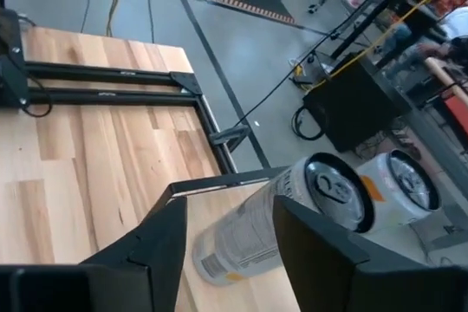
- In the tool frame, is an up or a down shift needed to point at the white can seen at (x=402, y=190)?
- down
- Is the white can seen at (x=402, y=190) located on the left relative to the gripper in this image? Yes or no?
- no
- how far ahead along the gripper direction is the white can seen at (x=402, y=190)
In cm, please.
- ~8.6 cm
